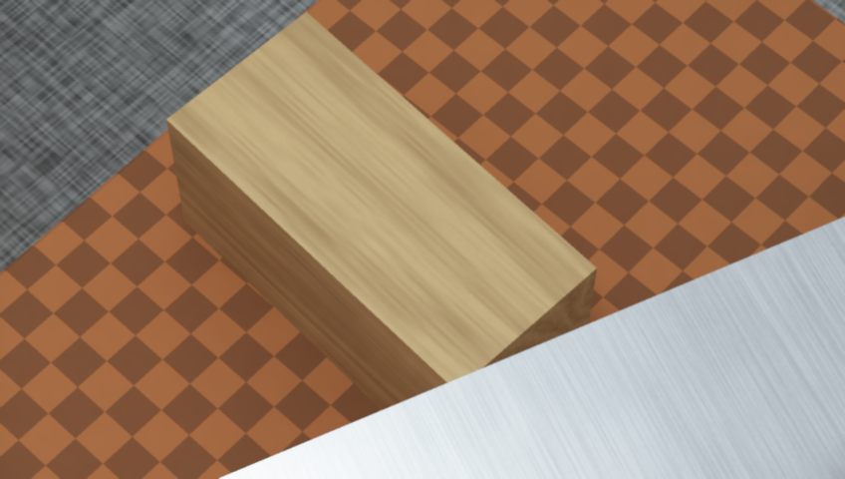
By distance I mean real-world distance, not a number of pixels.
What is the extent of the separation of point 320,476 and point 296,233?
0.648 ft

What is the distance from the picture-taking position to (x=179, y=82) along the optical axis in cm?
190.9

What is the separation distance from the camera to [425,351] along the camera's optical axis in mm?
657

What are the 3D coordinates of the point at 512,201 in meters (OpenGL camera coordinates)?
(0.027, 0.012, -0.682)

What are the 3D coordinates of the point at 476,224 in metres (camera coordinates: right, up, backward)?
(0.016, 0.005, -0.678)

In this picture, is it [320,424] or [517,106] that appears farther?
[517,106]

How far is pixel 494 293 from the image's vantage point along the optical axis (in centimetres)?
66.6

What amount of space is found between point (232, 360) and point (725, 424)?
10.42 inches

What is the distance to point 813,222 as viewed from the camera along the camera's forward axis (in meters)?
0.75

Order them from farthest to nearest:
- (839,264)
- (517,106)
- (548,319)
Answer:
(517,106) > (548,319) > (839,264)

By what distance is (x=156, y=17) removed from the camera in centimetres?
194.1

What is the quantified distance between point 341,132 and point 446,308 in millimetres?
69

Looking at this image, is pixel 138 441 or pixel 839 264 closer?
pixel 839 264

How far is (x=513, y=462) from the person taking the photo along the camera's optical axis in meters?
0.49

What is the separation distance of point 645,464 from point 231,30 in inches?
58.24

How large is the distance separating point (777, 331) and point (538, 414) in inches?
2.26

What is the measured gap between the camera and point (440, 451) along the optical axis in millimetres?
490

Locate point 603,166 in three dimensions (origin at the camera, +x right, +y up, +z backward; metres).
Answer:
(0.061, 0.025, -0.761)

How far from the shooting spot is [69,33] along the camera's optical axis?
76.09 inches

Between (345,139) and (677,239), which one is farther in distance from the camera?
(677,239)

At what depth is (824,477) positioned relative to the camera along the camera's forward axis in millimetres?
487

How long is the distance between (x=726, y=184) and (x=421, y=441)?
293mm

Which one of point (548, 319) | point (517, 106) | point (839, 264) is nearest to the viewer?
point (839, 264)
